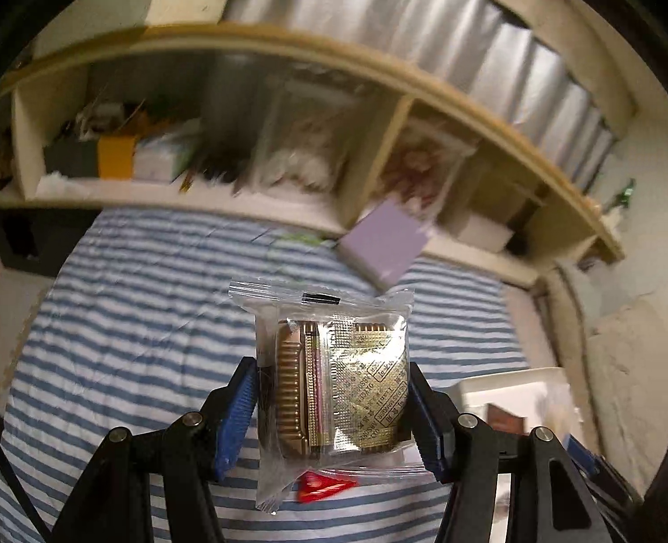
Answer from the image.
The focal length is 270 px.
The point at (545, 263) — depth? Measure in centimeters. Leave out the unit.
66.4

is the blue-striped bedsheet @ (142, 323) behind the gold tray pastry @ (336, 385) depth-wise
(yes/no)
yes

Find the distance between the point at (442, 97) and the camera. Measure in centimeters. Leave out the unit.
29.4

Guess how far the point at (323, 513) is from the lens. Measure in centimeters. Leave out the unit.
17.4

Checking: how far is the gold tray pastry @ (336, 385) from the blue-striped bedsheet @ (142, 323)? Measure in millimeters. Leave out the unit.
238

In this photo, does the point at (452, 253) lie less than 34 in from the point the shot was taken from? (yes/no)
yes

